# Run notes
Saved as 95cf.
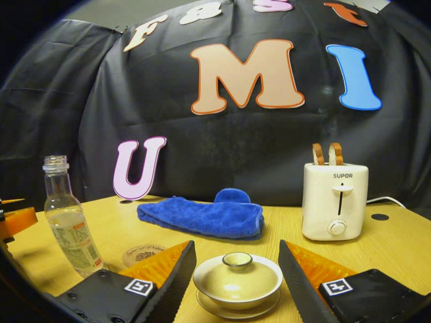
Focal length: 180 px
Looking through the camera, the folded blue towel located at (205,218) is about 15.0 in away.
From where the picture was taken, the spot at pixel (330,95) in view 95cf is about 16.6 in away.
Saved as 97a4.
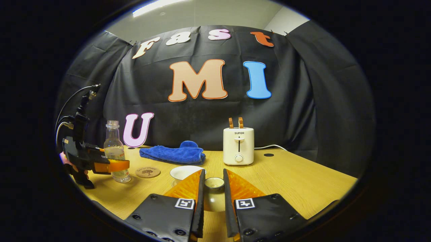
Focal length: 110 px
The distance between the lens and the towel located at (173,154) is 18.3 in.
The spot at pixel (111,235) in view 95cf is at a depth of 12.9 in.
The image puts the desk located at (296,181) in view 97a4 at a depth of 8.2 in.
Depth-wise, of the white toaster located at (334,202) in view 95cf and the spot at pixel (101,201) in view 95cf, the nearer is the white toaster located at (334,202) in view 95cf.
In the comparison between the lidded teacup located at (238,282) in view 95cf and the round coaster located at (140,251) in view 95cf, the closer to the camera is the lidded teacup.
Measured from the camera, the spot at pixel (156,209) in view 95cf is 17.4 in away.
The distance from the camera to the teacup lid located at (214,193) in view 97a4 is 3.8 in.
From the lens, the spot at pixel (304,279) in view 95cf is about 2.7 in away.
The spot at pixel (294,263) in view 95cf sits 3.5 in from the camera.
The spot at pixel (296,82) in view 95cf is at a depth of 17.7 in.
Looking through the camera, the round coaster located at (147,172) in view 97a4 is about 11.3 in away.
